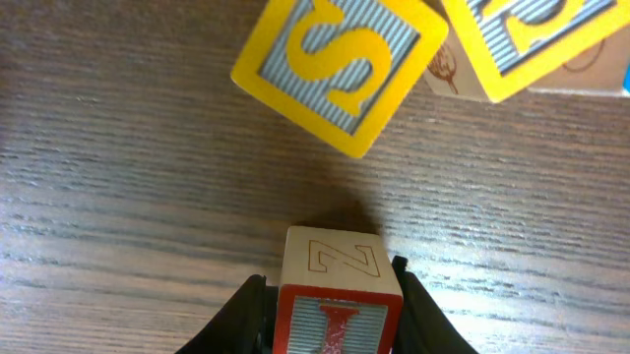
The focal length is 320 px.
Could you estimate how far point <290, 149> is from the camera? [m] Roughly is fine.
0.10 meters

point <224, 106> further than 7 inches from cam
no

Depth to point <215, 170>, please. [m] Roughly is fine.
0.10 meters

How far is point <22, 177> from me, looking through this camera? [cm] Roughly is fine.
10 centimeters

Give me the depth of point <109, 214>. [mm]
102 millimeters

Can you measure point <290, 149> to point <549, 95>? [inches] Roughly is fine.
3 inches

